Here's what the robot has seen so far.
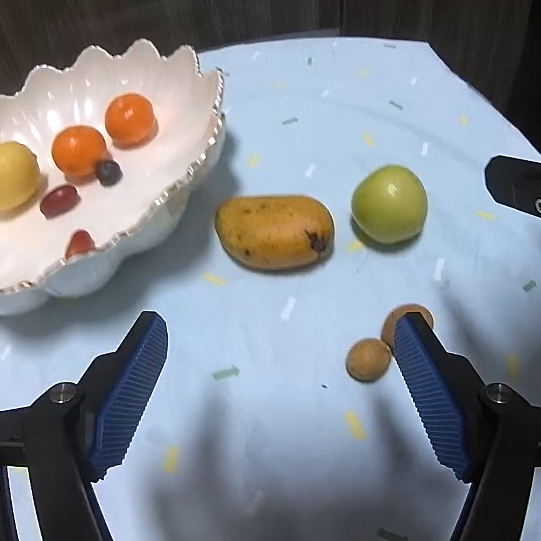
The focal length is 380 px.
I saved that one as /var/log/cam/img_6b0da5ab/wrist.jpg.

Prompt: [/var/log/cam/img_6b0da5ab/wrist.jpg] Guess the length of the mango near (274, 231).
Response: Around 6.9cm

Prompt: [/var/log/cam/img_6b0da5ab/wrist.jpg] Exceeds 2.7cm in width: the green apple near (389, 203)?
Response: Yes

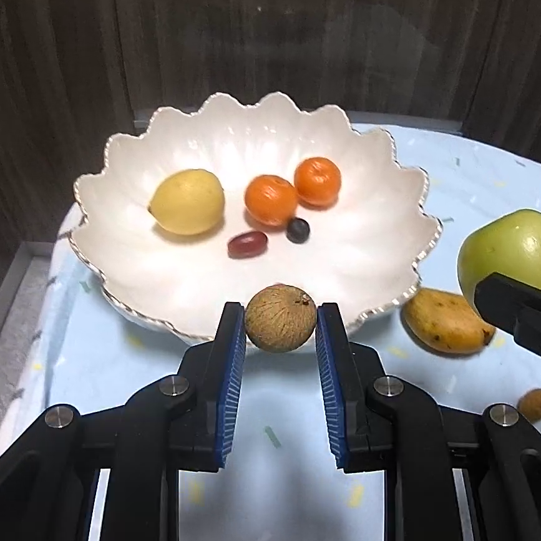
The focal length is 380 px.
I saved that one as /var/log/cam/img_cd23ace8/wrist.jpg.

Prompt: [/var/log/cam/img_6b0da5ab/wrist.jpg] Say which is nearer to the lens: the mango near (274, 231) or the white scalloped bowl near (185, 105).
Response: The mango

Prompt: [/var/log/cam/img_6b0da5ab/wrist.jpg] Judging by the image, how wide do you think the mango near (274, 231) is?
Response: Around 4.5cm

